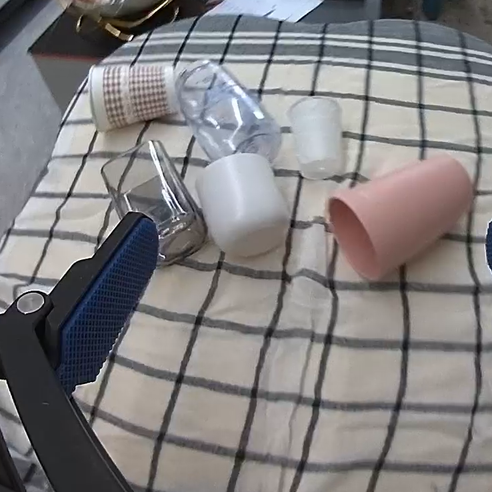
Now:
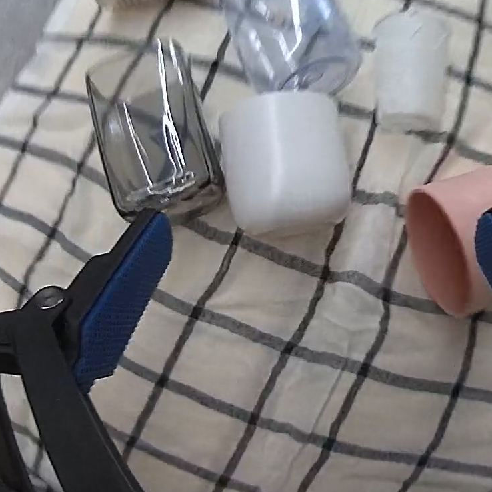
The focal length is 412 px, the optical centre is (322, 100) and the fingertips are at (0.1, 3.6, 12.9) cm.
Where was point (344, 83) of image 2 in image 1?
[274, 154]
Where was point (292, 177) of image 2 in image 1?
[249, 203]
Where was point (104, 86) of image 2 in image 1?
[112, 180]
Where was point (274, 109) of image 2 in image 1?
[230, 164]
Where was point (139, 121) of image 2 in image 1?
[138, 202]
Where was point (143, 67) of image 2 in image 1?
[135, 167]
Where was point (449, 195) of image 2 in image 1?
[351, 196]
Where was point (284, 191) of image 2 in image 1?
[245, 212]
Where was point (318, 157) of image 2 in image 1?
[263, 189]
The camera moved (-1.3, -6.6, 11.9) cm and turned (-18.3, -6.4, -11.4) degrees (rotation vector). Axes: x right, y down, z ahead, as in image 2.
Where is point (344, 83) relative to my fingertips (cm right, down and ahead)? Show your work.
In image 1: (274, 154)
Lens distortion: small
Without the rotation = (274, 154) rotated by (18.3, 6.4, 11.4) degrees = (323, 16)
Shift in y = 16 − 83 = -67 px
Pixels from centre = 16 − 100 = -84 px
Depth = (focal length × move down − pixels from centre × move ahead) / shift = (412 × (-6.6) − (-84) × 11.9) / (-67) = (-2719.2 − (-999.6)) / (-67) = -1719.6 / (-67) = 25.7 cm
Right of the camera = (x − centre x) × depth / focal length = (344 − 322) × 25.7 / 412 = 1.4 cm
Down from the camera = (y − centre y) × depth / focal length = (83 − 100) × 25.7 / 412 = -1.1 cm
Offset = (right, down, depth) − fingertips = (1.4, -1.1, 25.7) − (0.1, 3.6, 12.9) = (1.3, -4.7, 12.8) cm
If I closed now, would that point be between the fingertips? no
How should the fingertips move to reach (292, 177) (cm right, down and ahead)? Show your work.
In image 1: (249, 203)
Lens distortion: small
Without the rotation = (249, 203) rotated by (18.3, 6.4, 11.4) degrees = (292, 58)
Shift in y = 58 − 177 = -119 px
Pixels from centre = 58 − 100 = -42 px
Depth = (focal length × move down − pixels from centre × move ahead) / shift = (412 × (-6.6) − (-42) × 11.9) / (-119) = (-2719.2 − (-499.8)) / (-119) = -2219.4 / (-119) = 18.7 cm
Right of the camera = (x − centre x) × depth / focal length = (292 − 322) × 18.7 / 412 = -1.4 cm
Down from the camera = (y − centre y) × depth / focal length = (177 − 100) × 18.7 / 412 = 3.5 cm
Offset = (right, down, depth) − fingertips = (-1.4, 3.5, 18.7) − (0.1, 3.6, 12.9) = (-1.5, -0.1, 5.8) cm
If I closed now, would that point be between the fingertips? no
